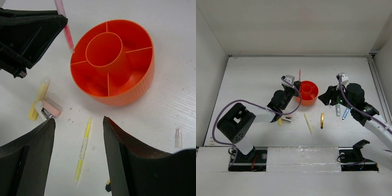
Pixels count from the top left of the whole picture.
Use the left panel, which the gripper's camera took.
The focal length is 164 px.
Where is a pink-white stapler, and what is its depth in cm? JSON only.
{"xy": [47, 110], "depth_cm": 39.6}
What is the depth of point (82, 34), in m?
0.44
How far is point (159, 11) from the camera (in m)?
0.37
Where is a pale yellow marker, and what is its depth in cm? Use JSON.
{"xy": [39, 99], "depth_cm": 43.2}
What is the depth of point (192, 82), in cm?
30.2
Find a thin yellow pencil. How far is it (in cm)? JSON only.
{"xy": [83, 150], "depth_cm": 35.6}
